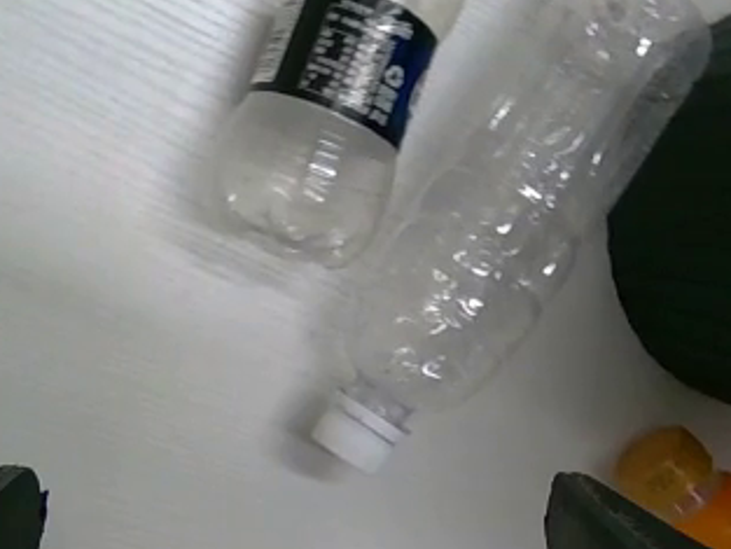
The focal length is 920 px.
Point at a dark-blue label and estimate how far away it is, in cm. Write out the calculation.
Position in the image: (351, 52)
Opposite edges: (273, 25), (419, 82)
Apparent span = √((419 − 273)² + (82 − 25)²) = 157 px
True span ≈ 5.2 cm
Depth = focal length × true span ÷ apparent span = 920 × 5.2 ÷ 157 = 30.5 cm
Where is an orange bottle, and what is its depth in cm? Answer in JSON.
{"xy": [669, 473], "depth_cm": 39.8}
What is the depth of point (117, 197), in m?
0.34
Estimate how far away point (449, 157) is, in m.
0.37
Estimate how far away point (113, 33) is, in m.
0.33
